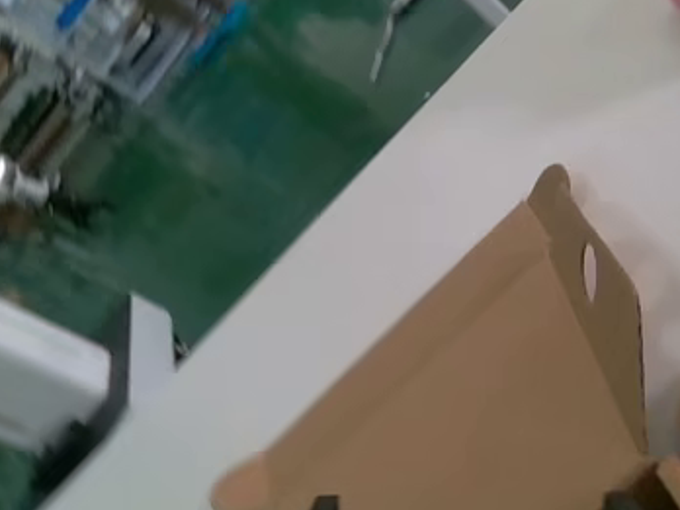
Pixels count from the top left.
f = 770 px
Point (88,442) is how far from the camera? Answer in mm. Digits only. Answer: 2141
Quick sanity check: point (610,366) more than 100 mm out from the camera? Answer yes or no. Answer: Yes.
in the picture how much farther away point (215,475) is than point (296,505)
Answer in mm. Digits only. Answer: 118
